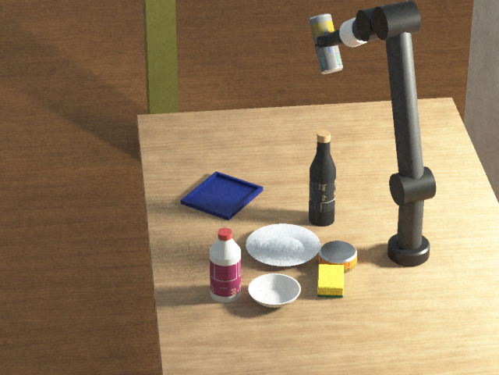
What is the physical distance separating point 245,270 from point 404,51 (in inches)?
23.57

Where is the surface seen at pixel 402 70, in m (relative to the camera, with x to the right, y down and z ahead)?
(0.323, -0.246, 3.373)

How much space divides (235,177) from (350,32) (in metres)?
0.485

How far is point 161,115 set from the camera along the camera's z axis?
410.5 cm

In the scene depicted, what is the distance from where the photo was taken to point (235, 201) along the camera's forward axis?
375.6cm

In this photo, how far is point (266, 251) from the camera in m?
3.580

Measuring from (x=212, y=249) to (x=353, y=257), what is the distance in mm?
333

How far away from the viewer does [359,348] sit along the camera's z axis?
3.289 m

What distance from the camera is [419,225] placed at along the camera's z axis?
137.95 inches

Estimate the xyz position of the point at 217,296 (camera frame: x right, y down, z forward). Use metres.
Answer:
(-0.069, 0.233, 3.423)

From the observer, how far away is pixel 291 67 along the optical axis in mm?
5909

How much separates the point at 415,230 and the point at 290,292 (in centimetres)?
31.1

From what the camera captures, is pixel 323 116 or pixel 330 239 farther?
pixel 323 116

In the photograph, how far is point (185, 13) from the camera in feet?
20.634

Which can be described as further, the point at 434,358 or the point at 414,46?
the point at 414,46

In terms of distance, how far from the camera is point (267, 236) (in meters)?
3.624

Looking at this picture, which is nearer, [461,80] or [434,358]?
[434,358]

